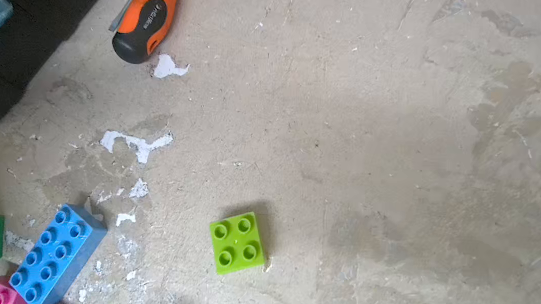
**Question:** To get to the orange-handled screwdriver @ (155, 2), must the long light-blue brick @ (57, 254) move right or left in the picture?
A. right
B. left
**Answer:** A.

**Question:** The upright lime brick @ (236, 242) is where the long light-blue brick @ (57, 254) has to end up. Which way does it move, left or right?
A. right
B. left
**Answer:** A.

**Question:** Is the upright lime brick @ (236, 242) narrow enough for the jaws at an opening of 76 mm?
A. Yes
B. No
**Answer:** A.

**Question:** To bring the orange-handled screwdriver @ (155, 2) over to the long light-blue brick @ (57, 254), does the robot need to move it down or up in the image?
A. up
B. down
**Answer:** B.

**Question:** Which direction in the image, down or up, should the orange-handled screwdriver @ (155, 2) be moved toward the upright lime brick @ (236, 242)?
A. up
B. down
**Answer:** B.

